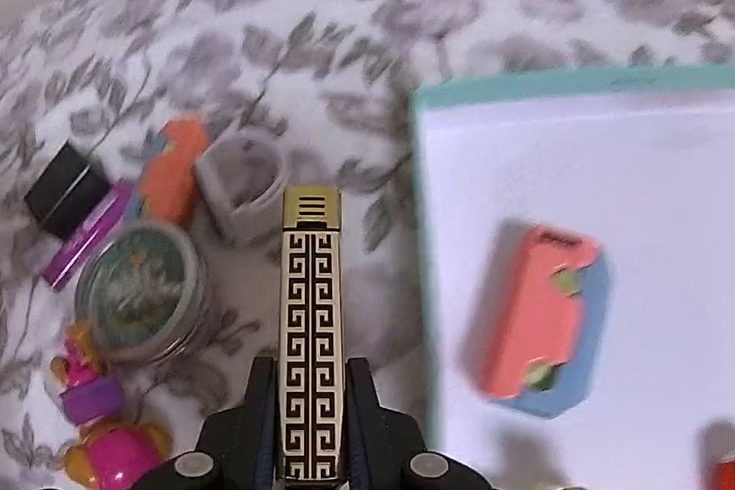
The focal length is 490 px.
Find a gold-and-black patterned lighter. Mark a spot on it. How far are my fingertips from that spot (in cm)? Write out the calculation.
Where the fingertips would meet: pixel (308, 378), depth ≈ 12.9 cm
Gold-and-black patterned lighter: pixel (310, 348), depth ≈ 11.1 cm
Forward = object depth - fingertip depth = 11.1 - 12.9 = -1.8 cm
Right of the fingertips ≈ 0.0 cm
Down from the fingertips ≈ -1.2 cm
Distance = √(forward² + right² + down²) = √((-1.8)² + 0.0² + (-1.2)²) = 2.2 cm
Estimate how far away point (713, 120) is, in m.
0.187
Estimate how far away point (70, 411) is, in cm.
18.5
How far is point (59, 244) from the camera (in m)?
0.287
